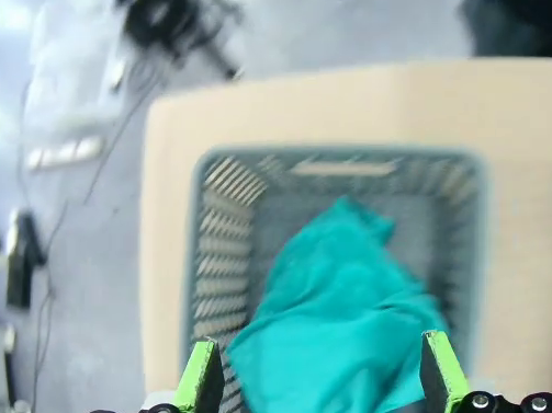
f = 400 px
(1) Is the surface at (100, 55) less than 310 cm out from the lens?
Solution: Yep.
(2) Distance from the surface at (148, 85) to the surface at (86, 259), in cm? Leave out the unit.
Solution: 77.6
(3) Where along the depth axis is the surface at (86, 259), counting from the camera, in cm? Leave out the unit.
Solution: 153.6
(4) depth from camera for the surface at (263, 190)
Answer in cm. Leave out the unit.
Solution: 40.7
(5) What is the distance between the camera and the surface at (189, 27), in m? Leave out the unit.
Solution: 1.569
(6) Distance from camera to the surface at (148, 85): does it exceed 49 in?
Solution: Yep.
